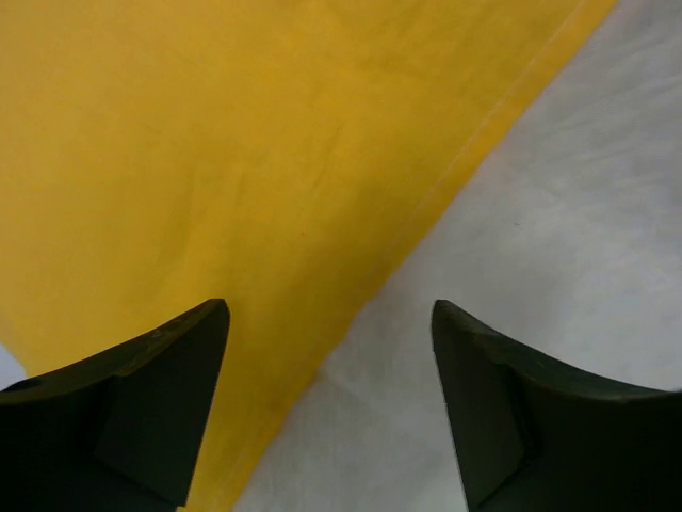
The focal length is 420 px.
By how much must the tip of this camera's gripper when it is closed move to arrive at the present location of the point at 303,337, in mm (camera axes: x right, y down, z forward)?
(-11, 16, 28)

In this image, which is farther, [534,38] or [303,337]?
[303,337]

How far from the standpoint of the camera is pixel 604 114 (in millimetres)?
127

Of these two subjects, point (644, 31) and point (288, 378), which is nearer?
point (644, 31)

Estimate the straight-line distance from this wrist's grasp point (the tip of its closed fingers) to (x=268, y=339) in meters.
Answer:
0.042

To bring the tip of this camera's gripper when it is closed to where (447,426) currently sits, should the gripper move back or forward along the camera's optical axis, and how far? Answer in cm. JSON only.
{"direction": "forward", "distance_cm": 3.1}

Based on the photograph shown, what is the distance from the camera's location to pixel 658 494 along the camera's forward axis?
0.047 m

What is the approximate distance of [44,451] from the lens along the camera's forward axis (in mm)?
60

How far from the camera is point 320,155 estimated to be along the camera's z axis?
0.150 metres

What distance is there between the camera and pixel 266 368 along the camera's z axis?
18.1 cm

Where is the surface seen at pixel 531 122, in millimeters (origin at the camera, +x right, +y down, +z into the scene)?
(62, -46, 136)

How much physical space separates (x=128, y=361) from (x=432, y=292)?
11.4 cm

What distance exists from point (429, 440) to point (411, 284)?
0.072 meters

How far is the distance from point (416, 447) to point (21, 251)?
0.651ft

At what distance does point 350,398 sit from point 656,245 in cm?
13.3

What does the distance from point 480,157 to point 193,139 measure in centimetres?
10.4

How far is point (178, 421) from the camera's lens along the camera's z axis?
0.106 m

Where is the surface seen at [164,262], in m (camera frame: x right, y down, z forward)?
(-0.074, 0.000, 0.172)

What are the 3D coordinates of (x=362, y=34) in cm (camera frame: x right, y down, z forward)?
(0.6, -7.4, 13.4)

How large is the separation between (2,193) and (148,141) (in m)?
0.081

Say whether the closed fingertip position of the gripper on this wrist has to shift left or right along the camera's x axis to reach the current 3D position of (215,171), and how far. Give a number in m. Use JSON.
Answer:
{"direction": "left", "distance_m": 0.043}

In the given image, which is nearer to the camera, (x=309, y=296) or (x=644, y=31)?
(x=644, y=31)

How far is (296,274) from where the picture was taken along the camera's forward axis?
6.60 inches

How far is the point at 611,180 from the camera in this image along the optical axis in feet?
0.443

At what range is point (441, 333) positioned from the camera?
0.134 meters
